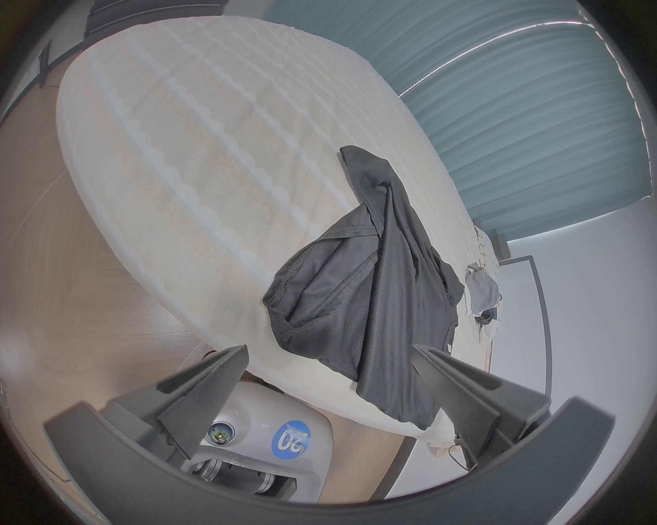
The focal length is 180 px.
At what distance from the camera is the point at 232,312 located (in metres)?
0.140

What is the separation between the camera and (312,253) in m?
0.191

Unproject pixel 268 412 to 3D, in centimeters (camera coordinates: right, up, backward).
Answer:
(-11.6, -29.1, -26.9)

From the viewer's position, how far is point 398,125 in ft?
1.757

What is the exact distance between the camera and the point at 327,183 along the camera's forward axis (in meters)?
0.234

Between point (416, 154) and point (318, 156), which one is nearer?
point (318, 156)

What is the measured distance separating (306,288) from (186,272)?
0.363 feet

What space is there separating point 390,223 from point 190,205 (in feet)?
0.912

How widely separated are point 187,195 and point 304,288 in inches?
5.64

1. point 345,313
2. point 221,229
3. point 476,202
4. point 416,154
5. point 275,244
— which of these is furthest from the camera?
point 476,202

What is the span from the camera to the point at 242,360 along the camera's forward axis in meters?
0.085

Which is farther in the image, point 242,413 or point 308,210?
point 242,413

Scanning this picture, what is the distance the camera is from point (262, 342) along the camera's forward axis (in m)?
0.149

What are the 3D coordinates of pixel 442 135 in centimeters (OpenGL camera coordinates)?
(94.0, 104.6, -110.3)

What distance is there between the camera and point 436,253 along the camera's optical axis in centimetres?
39.5

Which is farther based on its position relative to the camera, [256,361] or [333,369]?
[333,369]

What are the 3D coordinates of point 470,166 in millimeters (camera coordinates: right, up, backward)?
(1215, 817, -1143)

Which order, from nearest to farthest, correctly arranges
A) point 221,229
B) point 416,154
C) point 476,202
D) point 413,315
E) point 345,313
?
1. point 221,229
2. point 345,313
3. point 413,315
4. point 416,154
5. point 476,202

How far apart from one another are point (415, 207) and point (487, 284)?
1.669 feet

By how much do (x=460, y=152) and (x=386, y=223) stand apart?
1.565 meters

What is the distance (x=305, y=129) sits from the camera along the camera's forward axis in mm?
230

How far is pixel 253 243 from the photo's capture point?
0.160 m

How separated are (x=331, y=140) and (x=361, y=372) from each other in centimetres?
34.6
